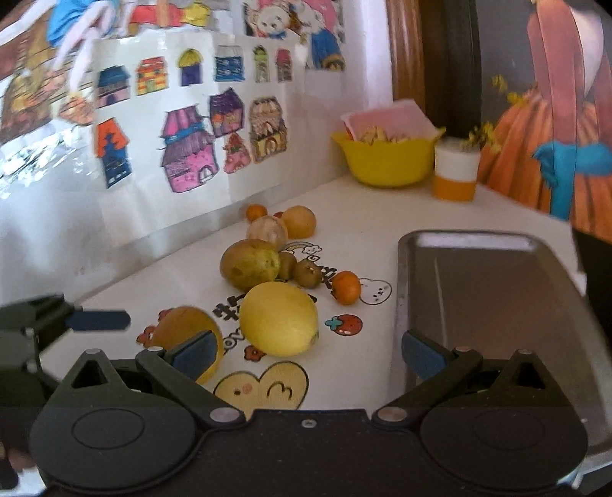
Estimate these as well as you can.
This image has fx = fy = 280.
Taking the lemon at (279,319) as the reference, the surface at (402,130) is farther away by 11 inches.
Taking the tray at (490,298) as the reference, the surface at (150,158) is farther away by 2 inches.
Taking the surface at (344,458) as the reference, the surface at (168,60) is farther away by 8 inches.
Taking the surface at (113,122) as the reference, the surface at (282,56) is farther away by 5 inches.
